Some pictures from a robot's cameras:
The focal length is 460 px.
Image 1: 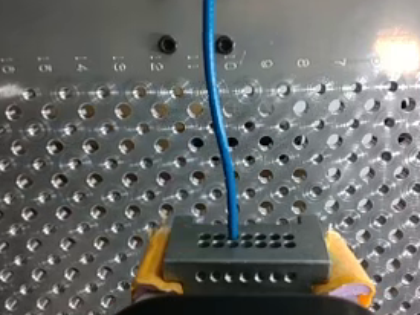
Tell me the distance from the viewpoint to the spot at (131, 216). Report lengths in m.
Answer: 0.280 meters
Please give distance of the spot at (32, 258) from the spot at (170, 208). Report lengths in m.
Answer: 0.090 meters
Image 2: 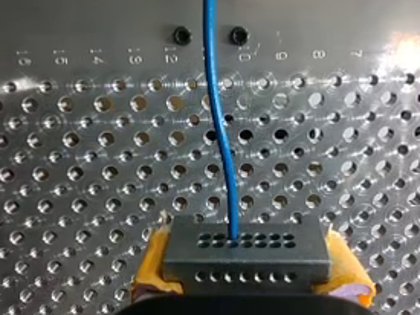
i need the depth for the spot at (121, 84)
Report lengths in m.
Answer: 0.262 meters
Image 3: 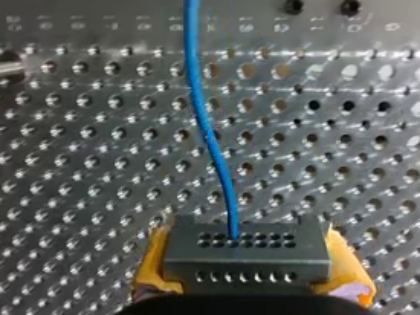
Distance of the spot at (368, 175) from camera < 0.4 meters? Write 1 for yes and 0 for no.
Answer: 1
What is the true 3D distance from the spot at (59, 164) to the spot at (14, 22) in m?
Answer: 0.089 meters
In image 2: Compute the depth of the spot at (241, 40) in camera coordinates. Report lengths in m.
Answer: 0.250 meters
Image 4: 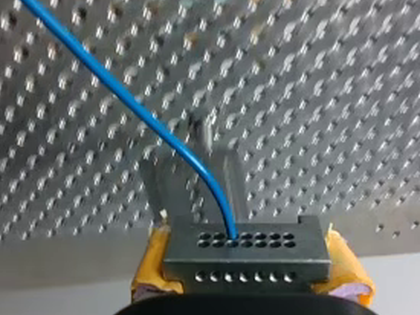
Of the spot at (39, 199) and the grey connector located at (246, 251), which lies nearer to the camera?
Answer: the grey connector located at (246, 251)
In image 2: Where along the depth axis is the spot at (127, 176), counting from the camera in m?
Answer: 0.274 meters
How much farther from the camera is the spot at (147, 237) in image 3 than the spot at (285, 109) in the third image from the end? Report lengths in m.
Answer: 0.055 meters
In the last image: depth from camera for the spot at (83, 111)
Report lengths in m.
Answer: 0.309 meters
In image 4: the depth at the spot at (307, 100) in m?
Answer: 0.311 meters
